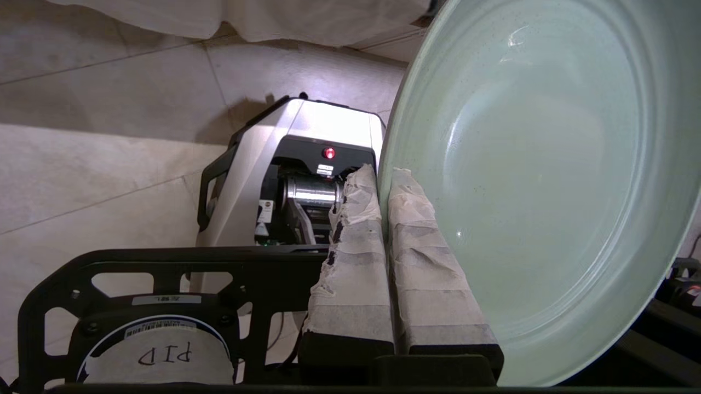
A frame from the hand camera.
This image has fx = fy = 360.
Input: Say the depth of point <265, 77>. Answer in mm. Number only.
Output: 1027
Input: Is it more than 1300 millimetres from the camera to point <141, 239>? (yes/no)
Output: No.
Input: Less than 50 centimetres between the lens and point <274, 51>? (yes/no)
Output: No.
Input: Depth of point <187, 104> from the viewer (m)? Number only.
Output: 0.963
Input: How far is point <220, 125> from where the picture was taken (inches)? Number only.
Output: 40.0
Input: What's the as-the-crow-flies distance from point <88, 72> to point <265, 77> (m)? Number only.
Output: 0.428
